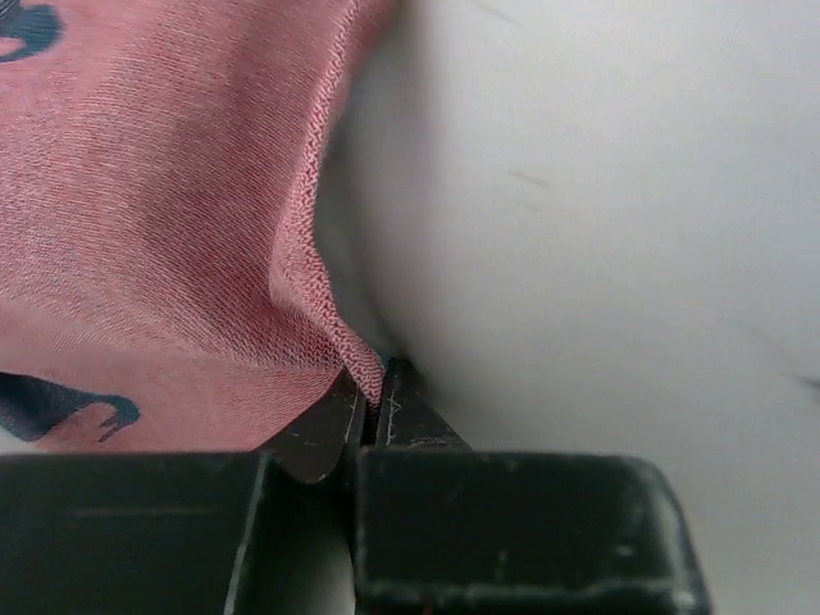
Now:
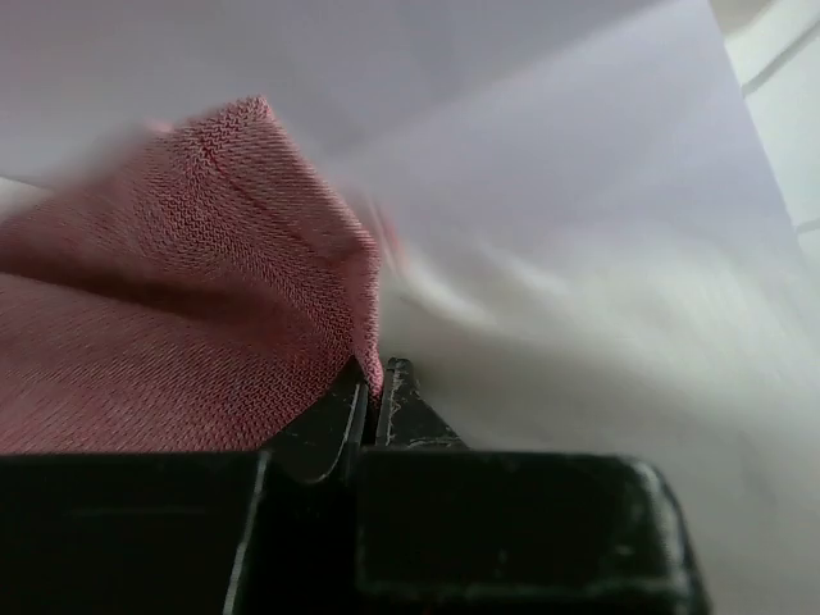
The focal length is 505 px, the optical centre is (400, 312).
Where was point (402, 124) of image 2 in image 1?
out of view
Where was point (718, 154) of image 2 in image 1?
out of view
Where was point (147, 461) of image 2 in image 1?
on the gripper
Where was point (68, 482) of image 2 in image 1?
on the gripper
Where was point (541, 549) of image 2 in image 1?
on the gripper
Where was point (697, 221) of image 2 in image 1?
out of view
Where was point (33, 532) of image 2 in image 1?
on the gripper
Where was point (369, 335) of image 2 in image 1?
moved
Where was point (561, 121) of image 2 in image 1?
out of view
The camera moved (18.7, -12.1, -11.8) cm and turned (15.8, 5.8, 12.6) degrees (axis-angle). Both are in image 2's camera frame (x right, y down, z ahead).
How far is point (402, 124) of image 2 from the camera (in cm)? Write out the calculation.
In image 1: out of view, so can't triangulate
Depth ≈ 83.3 cm
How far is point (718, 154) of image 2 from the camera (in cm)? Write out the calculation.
In image 1: out of view, so can't triangulate
Depth ≈ 73.9 cm
